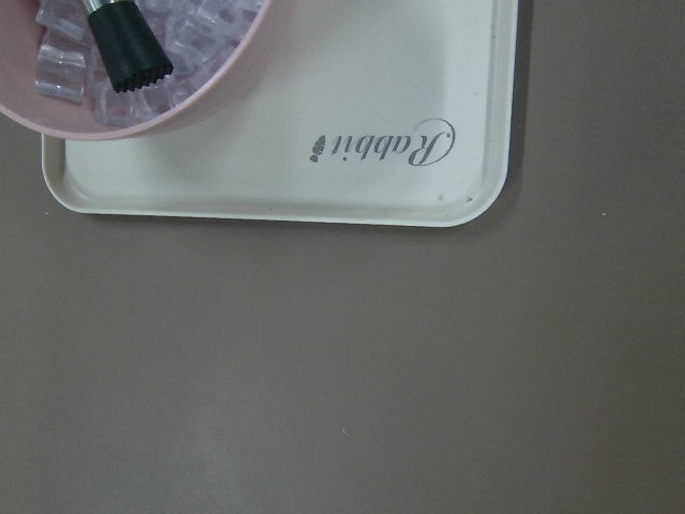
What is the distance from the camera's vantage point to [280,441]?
0.33 m

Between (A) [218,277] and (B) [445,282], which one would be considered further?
(A) [218,277]

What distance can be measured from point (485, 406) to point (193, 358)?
195 millimetres

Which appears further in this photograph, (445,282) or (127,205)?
(127,205)

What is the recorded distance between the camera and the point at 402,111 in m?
0.30

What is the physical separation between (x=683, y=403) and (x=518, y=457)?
0.10m

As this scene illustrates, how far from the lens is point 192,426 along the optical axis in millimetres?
348

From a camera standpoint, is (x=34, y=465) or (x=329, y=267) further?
(x=34, y=465)

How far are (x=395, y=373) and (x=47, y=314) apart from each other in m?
0.26

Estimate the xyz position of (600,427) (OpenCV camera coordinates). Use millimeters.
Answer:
(149, 97, 288)

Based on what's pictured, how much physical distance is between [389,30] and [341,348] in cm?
19.6

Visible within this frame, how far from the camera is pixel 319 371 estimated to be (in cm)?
32.4

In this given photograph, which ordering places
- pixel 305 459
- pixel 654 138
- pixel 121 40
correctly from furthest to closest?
pixel 305 459, pixel 654 138, pixel 121 40

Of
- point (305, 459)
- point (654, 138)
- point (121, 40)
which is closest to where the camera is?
point (121, 40)

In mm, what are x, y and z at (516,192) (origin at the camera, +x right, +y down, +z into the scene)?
(100, -39, 288)

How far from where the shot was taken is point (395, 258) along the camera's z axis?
0.31 m

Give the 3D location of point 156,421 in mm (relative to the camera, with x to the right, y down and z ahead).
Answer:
(-132, 115, 354)

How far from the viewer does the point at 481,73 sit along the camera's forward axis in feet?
0.93

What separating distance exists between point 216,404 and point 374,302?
0.13 metres

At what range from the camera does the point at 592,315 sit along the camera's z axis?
28.4cm

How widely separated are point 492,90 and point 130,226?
0.25m

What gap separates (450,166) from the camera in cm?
29.2

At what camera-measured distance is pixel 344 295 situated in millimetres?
316
